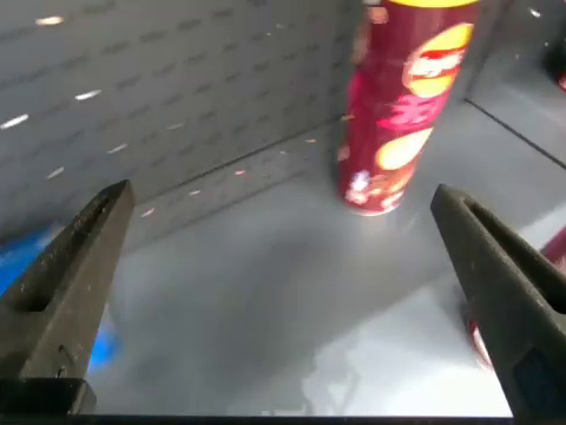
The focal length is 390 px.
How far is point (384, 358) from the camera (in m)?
0.296
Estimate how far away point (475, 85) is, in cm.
45.6
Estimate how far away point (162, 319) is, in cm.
32.6
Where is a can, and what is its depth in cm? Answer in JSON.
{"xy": [415, 31], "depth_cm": 24.9}
